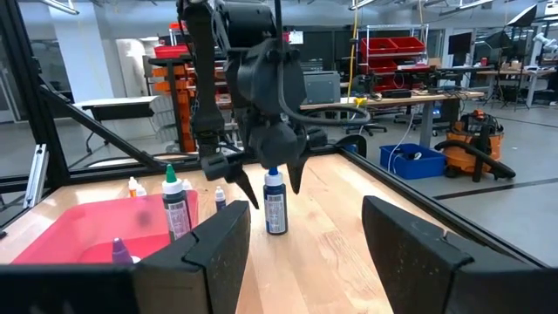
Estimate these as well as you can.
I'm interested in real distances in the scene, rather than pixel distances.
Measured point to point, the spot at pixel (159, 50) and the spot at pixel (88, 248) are 2.3 m apart.
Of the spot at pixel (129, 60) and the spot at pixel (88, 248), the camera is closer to the spot at pixel (88, 248).
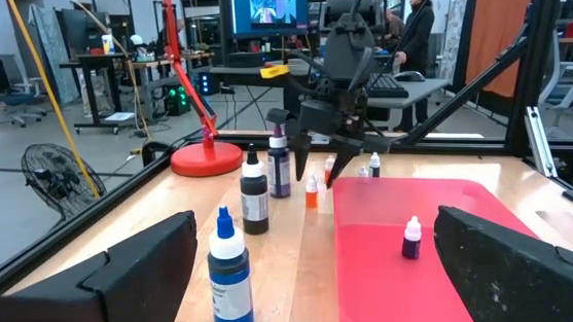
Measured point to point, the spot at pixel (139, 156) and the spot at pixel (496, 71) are 2.8 m apart.
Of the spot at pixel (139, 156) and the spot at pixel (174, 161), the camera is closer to the spot at pixel (174, 161).
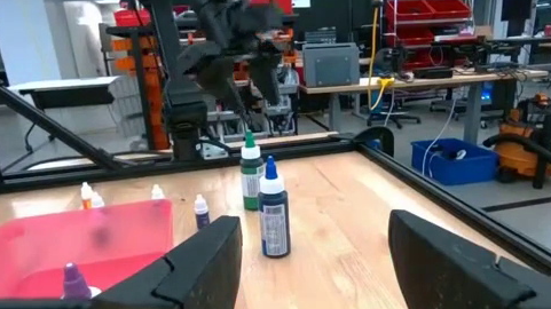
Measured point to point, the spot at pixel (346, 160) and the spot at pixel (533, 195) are 2.0 m apart.
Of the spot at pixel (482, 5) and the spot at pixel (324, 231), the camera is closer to the spot at pixel (324, 231).
